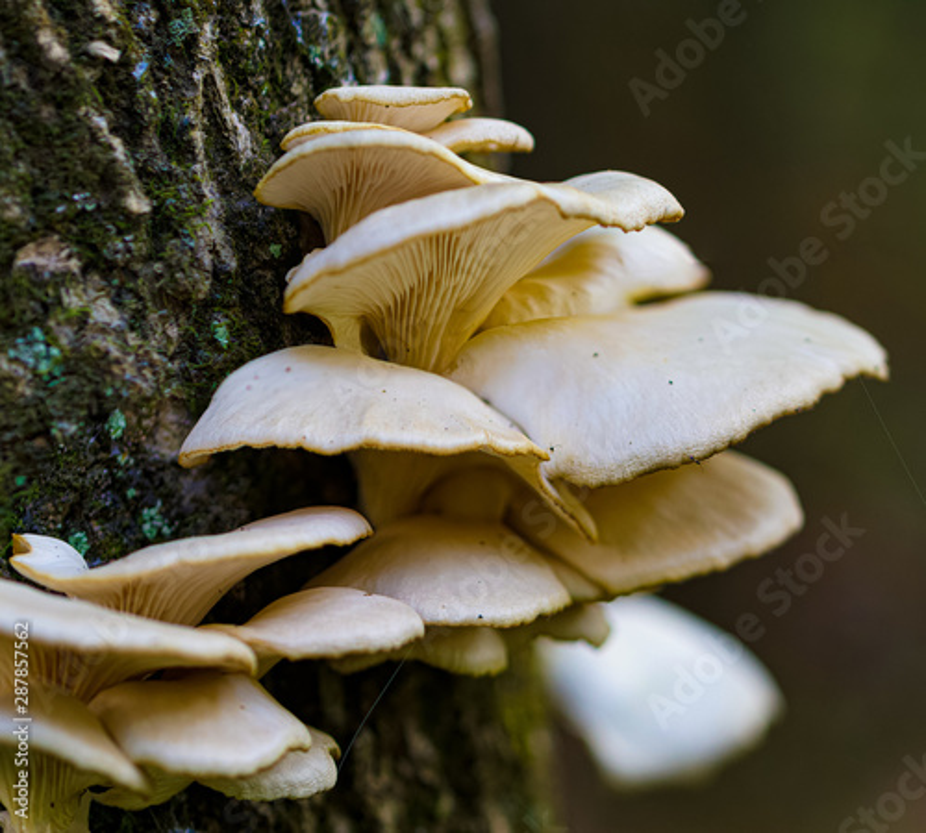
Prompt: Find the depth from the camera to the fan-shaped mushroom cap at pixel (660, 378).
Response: Approximately 0.273 metres

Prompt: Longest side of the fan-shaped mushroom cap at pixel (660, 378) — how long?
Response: Approximately 0.095 metres

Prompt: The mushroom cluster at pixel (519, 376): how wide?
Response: Approximately 0.136 metres

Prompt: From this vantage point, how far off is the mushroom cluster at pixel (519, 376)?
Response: Approximately 0.274 metres

